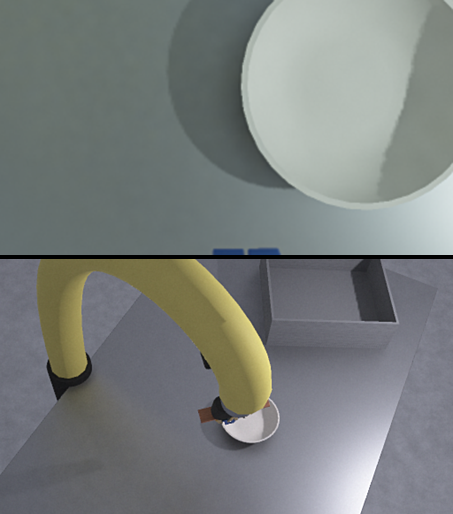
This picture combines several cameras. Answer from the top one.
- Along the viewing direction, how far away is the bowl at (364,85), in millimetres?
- 270mm
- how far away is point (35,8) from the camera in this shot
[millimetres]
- 258mm
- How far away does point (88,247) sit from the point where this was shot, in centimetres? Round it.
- 26cm
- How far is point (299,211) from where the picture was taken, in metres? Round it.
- 0.27m
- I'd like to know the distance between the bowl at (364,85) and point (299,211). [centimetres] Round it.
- 8cm
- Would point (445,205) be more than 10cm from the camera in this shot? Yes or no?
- Yes
